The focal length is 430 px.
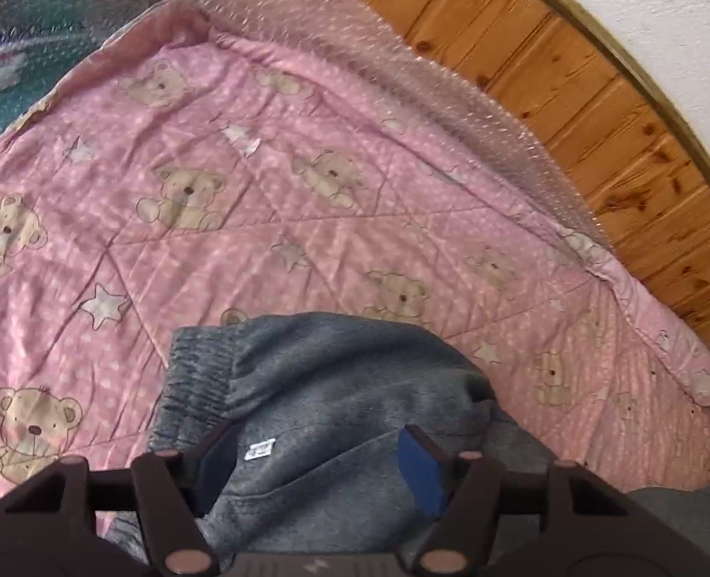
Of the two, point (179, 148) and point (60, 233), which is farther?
point (179, 148)

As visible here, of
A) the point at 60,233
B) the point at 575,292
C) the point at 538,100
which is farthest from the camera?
the point at 575,292

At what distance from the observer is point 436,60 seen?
372 mm

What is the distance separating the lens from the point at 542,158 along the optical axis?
39.6cm

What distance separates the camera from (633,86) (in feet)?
1.076

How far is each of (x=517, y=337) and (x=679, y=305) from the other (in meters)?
0.409

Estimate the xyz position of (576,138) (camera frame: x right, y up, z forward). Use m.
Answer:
(0.239, 0.165, 0.398)

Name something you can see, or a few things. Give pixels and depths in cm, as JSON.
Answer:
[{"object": "wooden panel", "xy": [575, 82], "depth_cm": 35.0}, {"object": "pink teddy-bear quilt", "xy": [176, 186], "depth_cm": 27.7}]

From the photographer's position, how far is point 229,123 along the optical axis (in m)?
0.329

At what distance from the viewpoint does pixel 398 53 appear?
288 mm

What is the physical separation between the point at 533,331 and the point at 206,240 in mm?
298

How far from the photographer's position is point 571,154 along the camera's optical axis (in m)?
0.416

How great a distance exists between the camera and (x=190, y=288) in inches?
9.73

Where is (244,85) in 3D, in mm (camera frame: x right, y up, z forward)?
(-96, 188, 352)

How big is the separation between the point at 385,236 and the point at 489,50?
0.704 feet

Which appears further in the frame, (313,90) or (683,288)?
(683,288)

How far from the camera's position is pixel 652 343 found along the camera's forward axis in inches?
20.04

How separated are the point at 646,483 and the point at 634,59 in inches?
18.09
